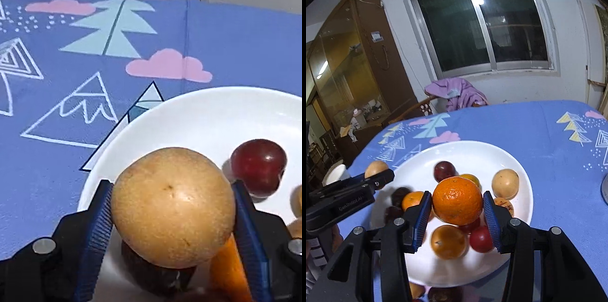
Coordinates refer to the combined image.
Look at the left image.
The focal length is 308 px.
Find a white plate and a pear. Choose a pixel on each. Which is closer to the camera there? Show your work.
White plate: at (275, 109), depth ≈ 25.2 cm
Pear: at (172, 207), depth ≈ 9.4 cm
Compare the depths: 9.4 < 25.2
Answer: pear
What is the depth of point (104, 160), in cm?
18.3
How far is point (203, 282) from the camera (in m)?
0.161
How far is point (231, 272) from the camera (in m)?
0.136
